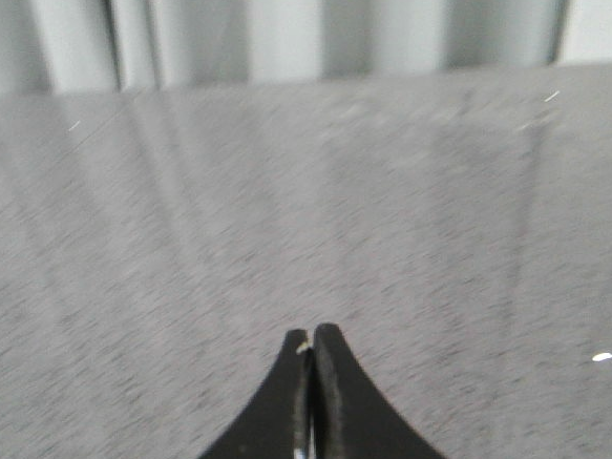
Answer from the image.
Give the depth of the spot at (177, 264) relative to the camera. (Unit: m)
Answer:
0.364m.
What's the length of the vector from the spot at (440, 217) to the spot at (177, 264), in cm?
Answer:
19.5cm.
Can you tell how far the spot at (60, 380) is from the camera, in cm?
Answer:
27.9cm.
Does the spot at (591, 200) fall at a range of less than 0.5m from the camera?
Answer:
Yes.
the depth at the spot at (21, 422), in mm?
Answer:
257mm.
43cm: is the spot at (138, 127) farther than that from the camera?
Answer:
Yes.
